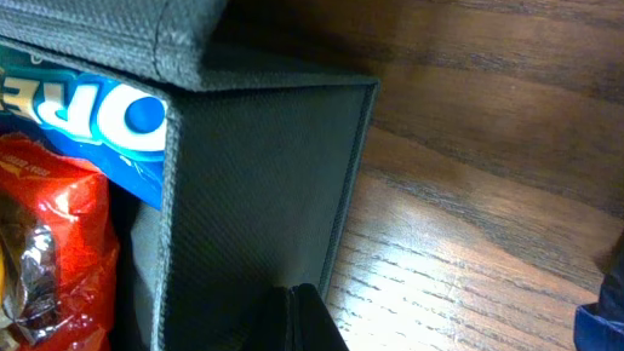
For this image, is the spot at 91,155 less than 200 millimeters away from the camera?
Yes
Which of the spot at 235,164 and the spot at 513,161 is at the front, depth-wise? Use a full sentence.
Of the spot at 235,164 and the spot at 513,161, the shallower in depth is the spot at 235,164.
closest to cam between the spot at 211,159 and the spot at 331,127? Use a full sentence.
Of the spot at 211,159 and the spot at 331,127, the lower depth value goes to the spot at 211,159.
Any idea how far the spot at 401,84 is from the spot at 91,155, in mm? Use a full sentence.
The distance of the spot at 401,84 from the spot at 91,155 is about 93 millimeters.
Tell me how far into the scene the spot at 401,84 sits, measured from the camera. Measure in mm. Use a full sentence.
The camera is separated from the spot at 401,84 by 111 millimeters.
